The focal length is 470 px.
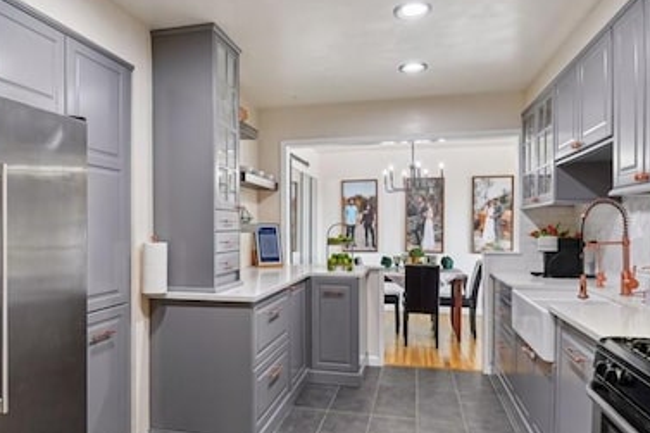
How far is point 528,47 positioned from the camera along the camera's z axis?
11.0 feet

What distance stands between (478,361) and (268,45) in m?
3.53

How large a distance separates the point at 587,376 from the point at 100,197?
7.68 ft

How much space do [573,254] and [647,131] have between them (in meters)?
1.85

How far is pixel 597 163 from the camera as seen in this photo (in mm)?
3416

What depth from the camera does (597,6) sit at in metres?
2.74

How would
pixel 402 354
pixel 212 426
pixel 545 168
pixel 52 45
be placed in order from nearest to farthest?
pixel 52 45, pixel 212 426, pixel 545 168, pixel 402 354

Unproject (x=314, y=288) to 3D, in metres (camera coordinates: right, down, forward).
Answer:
(-0.11, 0.63, 4.06)

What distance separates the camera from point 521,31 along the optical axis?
3.08m

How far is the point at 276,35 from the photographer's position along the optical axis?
9.87 ft

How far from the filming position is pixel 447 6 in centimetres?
268

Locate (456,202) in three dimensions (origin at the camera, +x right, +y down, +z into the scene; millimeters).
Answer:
(1892, -191, 7228)

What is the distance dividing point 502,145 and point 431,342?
10.5ft

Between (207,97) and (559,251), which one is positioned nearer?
(207,97)

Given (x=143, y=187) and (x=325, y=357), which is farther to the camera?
(x=325, y=357)

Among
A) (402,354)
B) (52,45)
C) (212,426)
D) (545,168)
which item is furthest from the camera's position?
(402,354)

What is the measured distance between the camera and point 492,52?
3.41m

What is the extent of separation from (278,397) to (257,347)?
60cm

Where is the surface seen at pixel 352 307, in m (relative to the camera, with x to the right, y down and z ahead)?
(0.21, 0.78, 4.02)

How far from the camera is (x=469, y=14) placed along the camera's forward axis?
2.81 meters

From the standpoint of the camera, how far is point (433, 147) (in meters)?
7.35

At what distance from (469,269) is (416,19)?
4.96 meters
